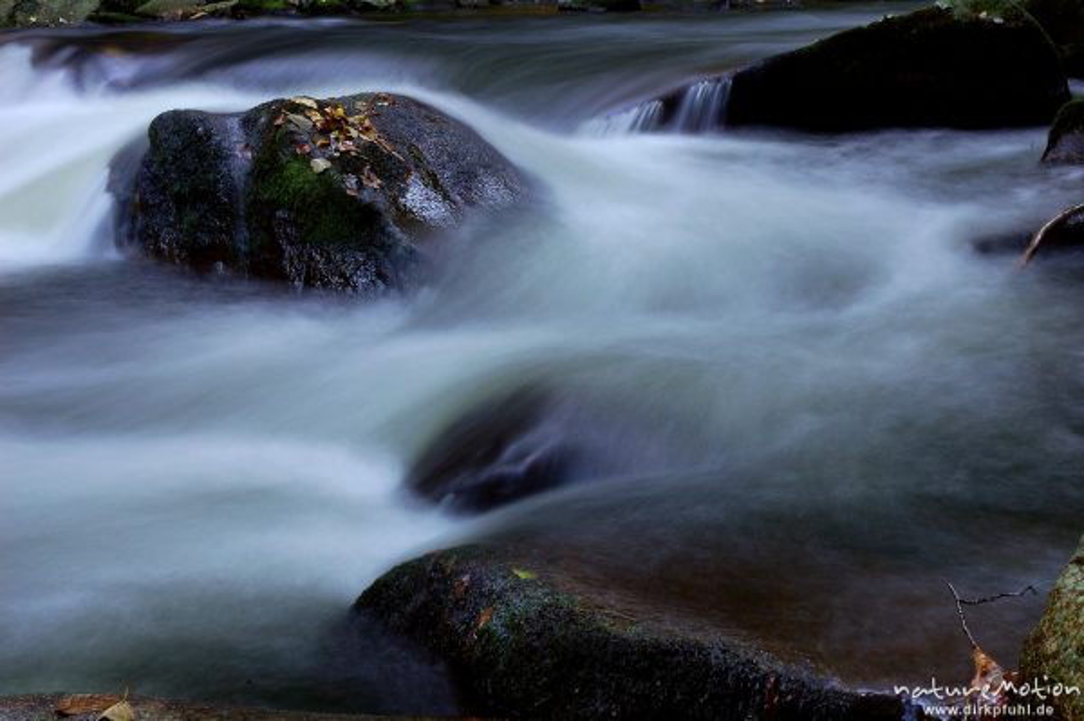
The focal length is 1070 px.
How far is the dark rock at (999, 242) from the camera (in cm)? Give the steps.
Endpoints: (971, 244), (1032, 238)
Physical size ≈ 38.2 cm
Apparent size = √((1032 - 971)² + (244 - 238)²) = 61 px
Depth = focal length × physical size / apparent size = 1070 × 38.2 / 61 = 670.1 cm
